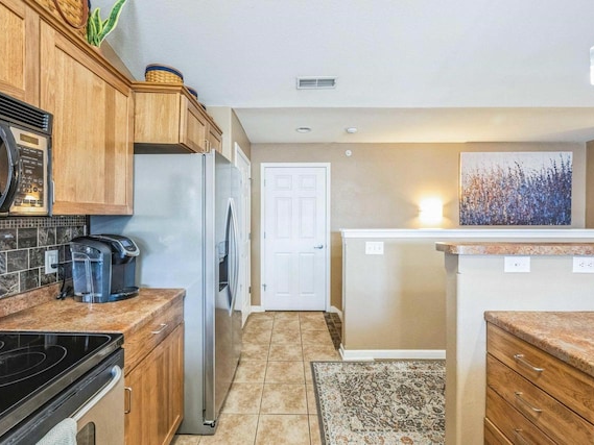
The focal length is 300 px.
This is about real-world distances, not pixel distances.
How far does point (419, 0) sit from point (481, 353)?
1.82m

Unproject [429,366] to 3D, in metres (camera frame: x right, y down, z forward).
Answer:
(1.19, 1.30, 2.72)

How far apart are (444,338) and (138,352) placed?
2.73 metres

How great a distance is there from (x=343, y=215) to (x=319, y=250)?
0.62m

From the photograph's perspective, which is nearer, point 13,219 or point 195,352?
point 13,219

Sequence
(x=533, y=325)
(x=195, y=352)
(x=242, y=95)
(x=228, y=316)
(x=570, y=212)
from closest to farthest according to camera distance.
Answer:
(x=533, y=325)
(x=195, y=352)
(x=228, y=316)
(x=242, y=95)
(x=570, y=212)

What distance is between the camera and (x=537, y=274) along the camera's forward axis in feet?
4.84

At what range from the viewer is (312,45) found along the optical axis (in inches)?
76.8

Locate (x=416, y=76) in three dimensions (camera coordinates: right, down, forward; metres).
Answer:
(0.93, -1.15, 2.36)

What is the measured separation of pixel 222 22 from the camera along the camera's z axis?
5.69ft

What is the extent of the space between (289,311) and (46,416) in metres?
3.66

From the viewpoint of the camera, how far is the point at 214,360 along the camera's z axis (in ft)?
6.07

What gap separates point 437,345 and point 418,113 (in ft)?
7.71

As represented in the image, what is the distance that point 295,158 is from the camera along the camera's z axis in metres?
4.31

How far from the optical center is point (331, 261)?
14.2 feet

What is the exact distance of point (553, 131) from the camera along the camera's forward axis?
12.7 ft

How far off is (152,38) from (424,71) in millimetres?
1927

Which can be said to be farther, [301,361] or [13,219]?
[301,361]

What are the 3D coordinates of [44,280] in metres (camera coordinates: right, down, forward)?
(-1.33, 0.31, 1.53)

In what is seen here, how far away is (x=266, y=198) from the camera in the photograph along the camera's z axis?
429cm

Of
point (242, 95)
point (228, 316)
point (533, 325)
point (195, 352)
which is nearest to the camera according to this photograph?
point (533, 325)

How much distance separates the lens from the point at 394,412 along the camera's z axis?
81.9 inches

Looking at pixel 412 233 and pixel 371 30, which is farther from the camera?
pixel 412 233
